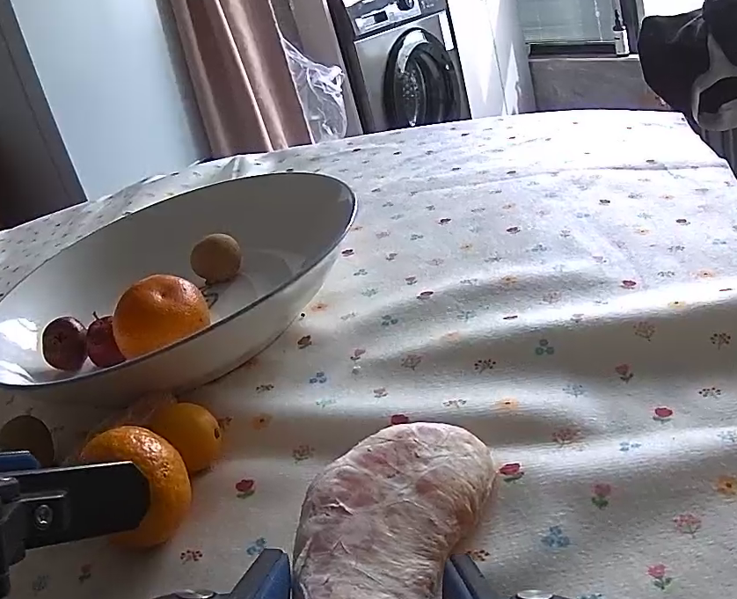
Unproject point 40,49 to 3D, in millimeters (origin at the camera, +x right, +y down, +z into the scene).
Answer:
(-563, -461, 994)

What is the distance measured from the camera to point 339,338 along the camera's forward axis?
282 millimetres

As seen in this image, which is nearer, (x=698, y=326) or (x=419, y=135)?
(x=698, y=326)

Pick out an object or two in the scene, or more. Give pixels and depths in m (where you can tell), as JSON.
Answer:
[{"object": "white bowl", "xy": [319, 250]}, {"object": "peeled pomelo segment", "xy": [394, 551], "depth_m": 0.132}]

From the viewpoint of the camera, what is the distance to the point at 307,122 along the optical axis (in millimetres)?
1462

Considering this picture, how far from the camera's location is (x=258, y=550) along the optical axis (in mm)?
189

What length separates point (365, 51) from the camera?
1738mm

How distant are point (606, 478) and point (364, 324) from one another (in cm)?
13.5

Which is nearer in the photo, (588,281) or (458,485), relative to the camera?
(458,485)

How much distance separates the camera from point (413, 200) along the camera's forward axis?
0.408m

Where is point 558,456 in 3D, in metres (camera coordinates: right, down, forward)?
(0.059, 0.047, 0.192)

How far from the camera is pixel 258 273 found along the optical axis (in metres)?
0.346

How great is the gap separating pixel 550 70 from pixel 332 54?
1.421 metres

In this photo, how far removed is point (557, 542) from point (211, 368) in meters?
0.153

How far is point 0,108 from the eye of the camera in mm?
1082

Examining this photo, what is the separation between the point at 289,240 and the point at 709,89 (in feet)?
3.261

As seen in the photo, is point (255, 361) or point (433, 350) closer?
point (433, 350)

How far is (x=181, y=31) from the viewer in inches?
48.85
